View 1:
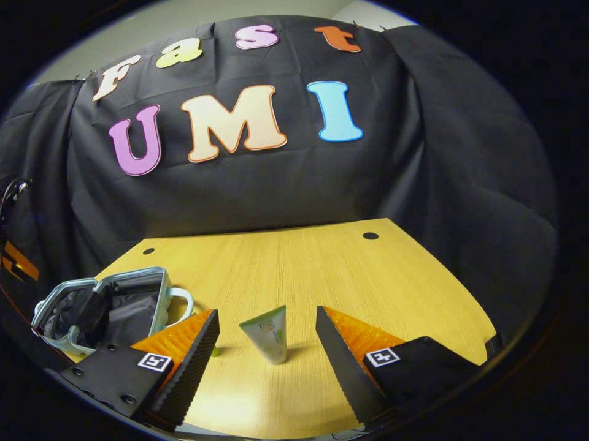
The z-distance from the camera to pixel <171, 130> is 60.8 cm.
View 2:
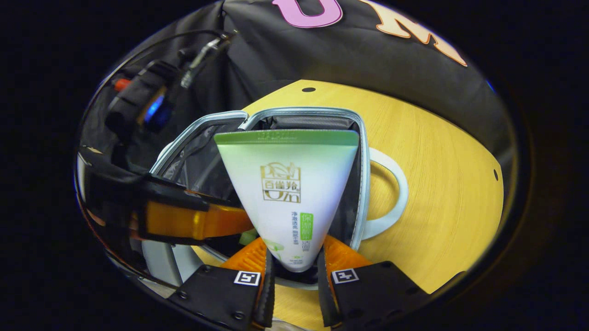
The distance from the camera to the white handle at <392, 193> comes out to 23.2 cm.
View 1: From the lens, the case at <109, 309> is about 28.4 cm away.
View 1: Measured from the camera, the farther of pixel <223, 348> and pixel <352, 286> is pixel <352, 286>.
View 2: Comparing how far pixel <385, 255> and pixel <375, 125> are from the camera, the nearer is pixel <385, 255>.
